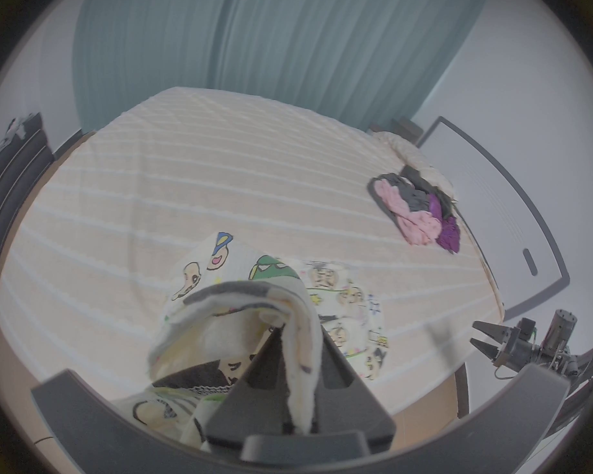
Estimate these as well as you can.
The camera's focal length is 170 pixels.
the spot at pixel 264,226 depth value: 32.9 cm
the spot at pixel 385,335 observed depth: 27.1 cm
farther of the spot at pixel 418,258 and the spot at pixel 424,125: The spot at pixel 424,125
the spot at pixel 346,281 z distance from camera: 29.0 cm
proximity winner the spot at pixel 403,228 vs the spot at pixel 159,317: The spot at pixel 159,317
